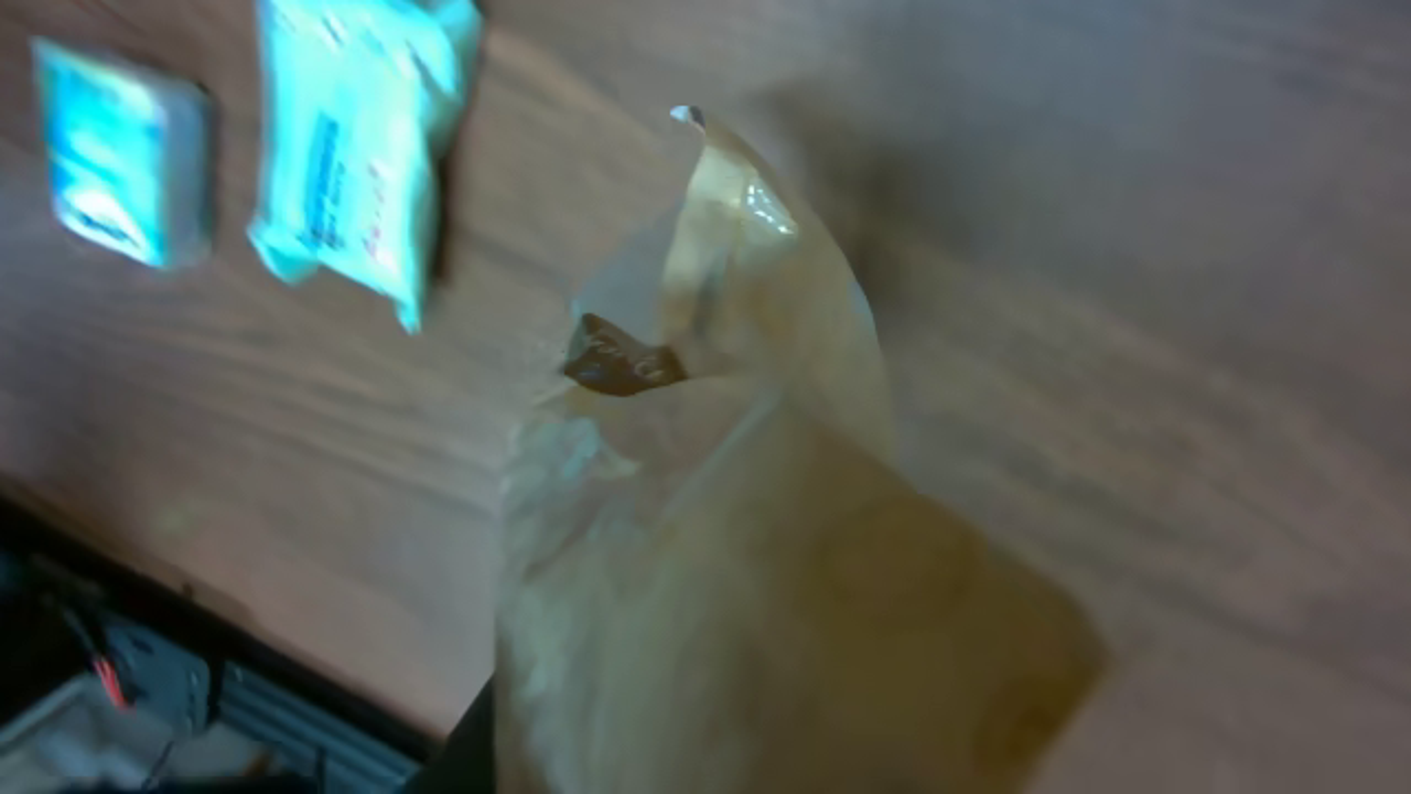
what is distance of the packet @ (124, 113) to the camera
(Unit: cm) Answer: Looks like 27.2 cm.
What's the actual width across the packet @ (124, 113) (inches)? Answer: Somewhere near 2.6 in.
